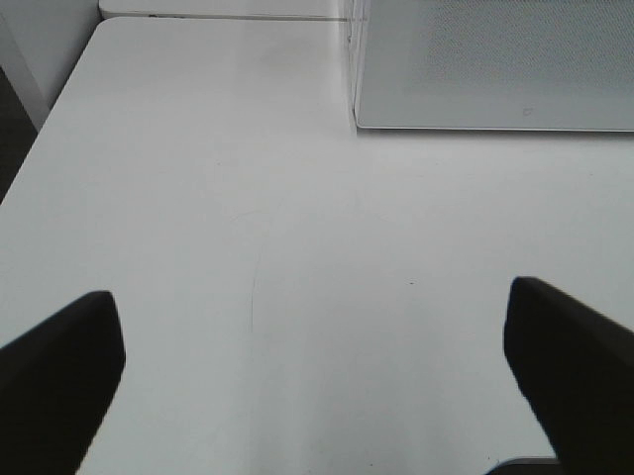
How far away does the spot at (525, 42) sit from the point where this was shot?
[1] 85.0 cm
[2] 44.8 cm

2

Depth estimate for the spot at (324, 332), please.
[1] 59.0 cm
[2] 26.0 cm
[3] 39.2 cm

3

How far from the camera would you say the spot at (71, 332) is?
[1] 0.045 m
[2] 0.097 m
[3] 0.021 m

2

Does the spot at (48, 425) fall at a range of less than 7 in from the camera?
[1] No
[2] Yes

2

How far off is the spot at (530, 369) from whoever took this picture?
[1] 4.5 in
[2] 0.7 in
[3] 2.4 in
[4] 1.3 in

1

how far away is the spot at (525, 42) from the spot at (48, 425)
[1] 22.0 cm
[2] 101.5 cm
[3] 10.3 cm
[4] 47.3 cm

4

